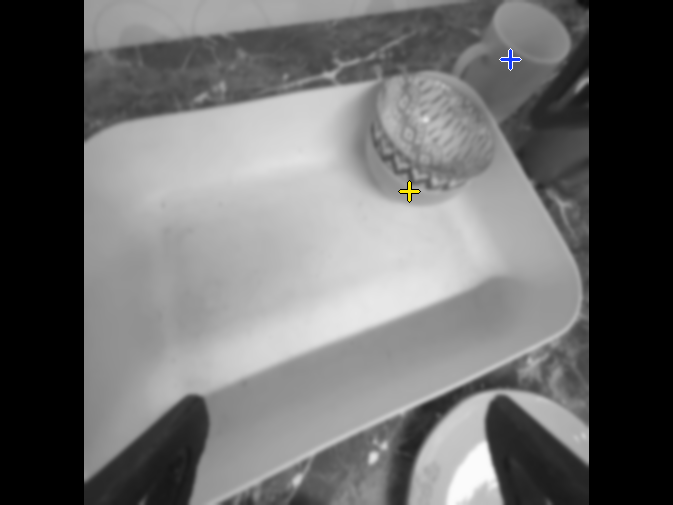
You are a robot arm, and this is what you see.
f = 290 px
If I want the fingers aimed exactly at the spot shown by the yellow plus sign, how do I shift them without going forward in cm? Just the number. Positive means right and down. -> (+6.1, -1.6)
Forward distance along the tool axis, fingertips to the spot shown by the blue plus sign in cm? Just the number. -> 26.8
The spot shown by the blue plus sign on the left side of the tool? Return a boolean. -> false
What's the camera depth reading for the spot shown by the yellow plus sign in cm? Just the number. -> 26.0
